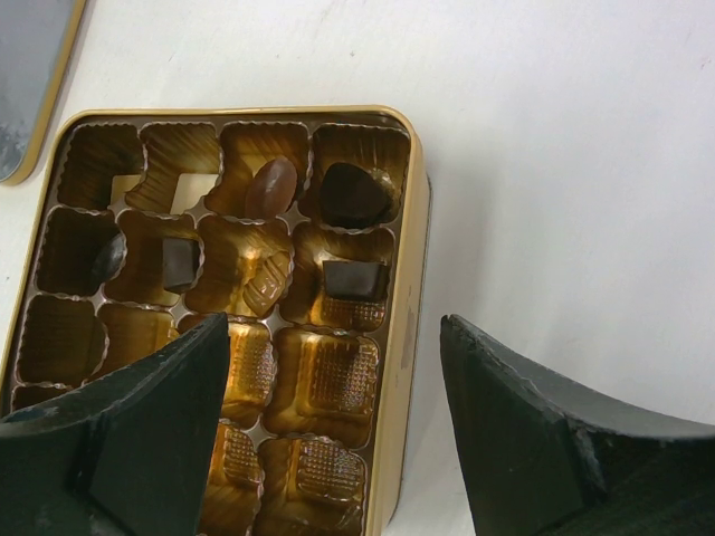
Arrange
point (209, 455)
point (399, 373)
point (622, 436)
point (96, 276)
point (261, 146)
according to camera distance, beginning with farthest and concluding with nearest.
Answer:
point (96, 276), point (261, 146), point (399, 373), point (209, 455), point (622, 436)

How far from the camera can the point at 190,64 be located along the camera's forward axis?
0.288 m

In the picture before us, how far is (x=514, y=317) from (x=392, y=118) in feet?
0.337

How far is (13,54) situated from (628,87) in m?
0.382

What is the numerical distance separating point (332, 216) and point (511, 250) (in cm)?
8.4

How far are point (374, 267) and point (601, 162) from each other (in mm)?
115

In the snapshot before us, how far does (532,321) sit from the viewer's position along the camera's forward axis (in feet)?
0.712

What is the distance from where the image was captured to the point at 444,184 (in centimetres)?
23.8

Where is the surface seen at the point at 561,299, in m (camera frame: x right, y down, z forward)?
(0.090, 0.014, 0.216)

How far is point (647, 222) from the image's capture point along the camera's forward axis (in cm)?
21.3

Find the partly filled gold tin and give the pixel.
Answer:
[412, 290]

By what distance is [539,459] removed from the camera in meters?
0.077

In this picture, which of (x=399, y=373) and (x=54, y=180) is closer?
(x=399, y=373)

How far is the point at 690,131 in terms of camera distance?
0.216 metres

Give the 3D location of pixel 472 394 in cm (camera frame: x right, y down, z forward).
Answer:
(2.7, 3.0, 11.4)

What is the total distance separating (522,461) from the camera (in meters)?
0.084

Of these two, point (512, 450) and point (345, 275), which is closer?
point (512, 450)

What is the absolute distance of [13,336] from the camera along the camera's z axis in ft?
0.707
